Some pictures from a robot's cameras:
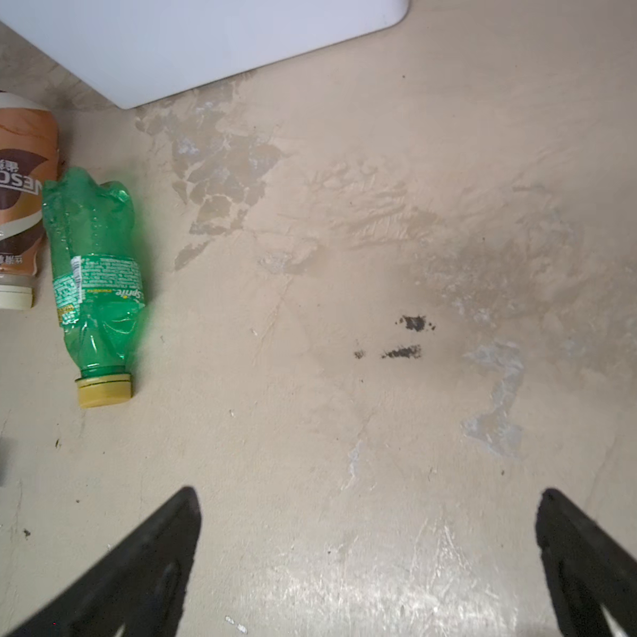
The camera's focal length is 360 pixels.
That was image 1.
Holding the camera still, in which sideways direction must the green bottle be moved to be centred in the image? right
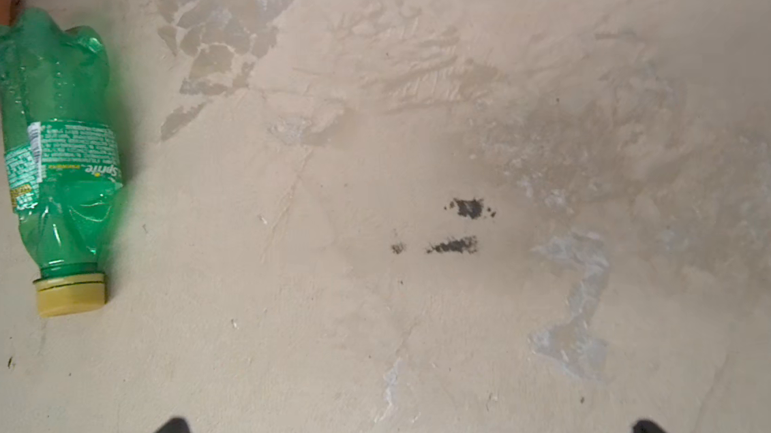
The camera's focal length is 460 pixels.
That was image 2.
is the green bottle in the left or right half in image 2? left
